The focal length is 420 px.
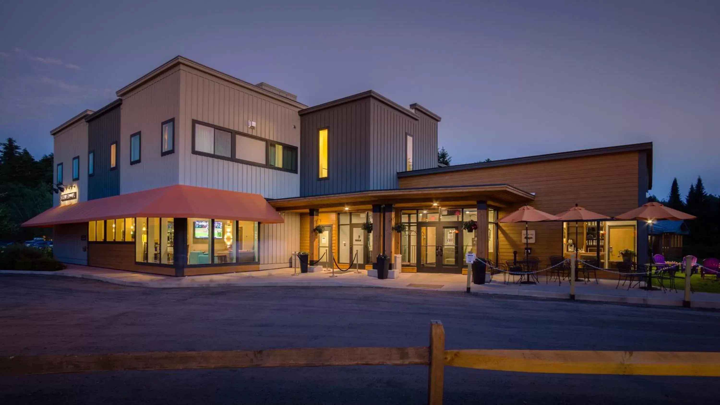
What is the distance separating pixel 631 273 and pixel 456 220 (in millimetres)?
7355

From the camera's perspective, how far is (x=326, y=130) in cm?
2203

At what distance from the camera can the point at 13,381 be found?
5.02m

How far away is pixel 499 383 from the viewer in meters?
5.00

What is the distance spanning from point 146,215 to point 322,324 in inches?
414

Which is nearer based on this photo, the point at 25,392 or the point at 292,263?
the point at 25,392

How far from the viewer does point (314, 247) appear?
2023cm

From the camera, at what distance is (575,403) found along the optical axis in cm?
442

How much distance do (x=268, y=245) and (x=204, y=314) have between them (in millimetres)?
11571

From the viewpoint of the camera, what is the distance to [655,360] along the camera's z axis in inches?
112

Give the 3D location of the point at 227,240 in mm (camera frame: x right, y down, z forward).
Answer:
(-5937, 1700, 18859)

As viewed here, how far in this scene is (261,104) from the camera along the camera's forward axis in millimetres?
20781

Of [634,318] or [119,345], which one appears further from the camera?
[634,318]

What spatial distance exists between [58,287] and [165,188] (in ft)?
16.7

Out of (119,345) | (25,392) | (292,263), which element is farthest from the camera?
(292,263)

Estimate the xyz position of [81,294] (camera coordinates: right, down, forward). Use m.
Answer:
(-8.59, 2.84, 13.00)

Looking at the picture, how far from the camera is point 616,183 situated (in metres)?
16.4

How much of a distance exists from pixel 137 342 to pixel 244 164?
13.9m

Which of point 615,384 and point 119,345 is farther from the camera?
point 119,345

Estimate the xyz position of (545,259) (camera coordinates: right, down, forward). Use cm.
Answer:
(768, 234, 1744)

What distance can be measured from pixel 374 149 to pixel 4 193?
52.2 metres

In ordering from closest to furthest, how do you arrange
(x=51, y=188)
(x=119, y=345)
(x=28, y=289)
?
1. (x=119, y=345)
2. (x=28, y=289)
3. (x=51, y=188)

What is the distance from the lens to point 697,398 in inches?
179
